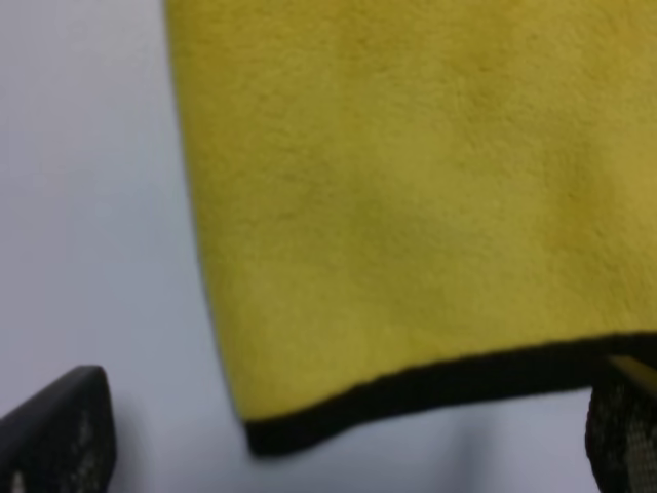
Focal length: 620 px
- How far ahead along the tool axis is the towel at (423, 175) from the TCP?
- 2.1 inches more.
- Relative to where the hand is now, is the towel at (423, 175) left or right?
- Right, as far as I can tell.
